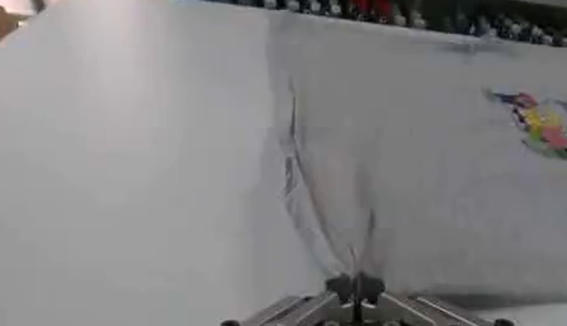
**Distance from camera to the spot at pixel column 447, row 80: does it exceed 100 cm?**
nope

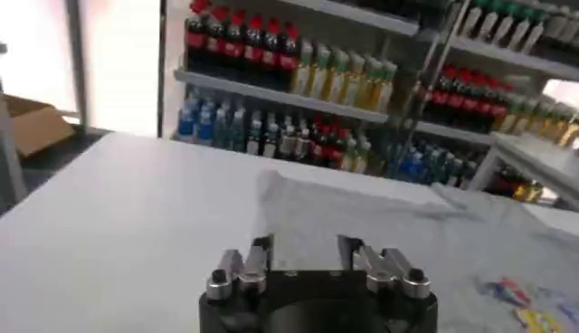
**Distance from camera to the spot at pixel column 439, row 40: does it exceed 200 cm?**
nope

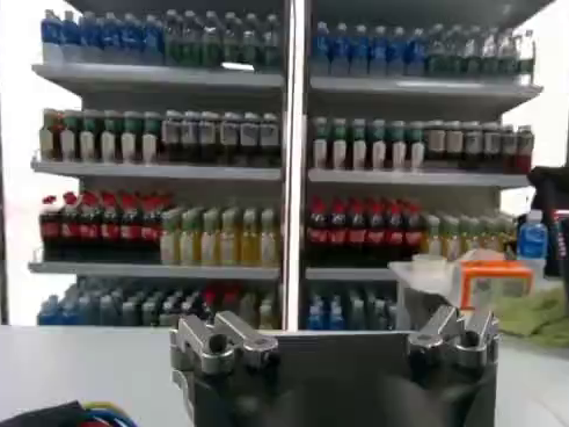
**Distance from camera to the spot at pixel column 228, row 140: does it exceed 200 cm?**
nope

